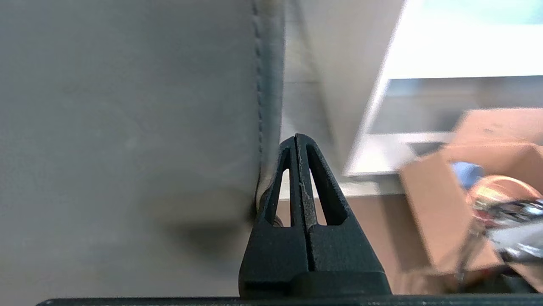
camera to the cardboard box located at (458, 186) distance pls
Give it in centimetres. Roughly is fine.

approximately 67 centimeters

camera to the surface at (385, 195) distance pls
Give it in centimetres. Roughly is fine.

approximately 92 centimeters

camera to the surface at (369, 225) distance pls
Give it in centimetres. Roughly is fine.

approximately 85 centimeters

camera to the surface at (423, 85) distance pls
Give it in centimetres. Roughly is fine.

approximately 103 centimeters

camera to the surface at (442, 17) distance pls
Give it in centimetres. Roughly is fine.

approximately 72 centimeters

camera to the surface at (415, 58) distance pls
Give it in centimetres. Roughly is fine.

approximately 59 centimeters

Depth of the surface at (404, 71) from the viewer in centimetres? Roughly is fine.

approximately 56 centimeters

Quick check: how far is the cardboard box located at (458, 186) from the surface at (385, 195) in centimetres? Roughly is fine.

approximately 26 centimeters

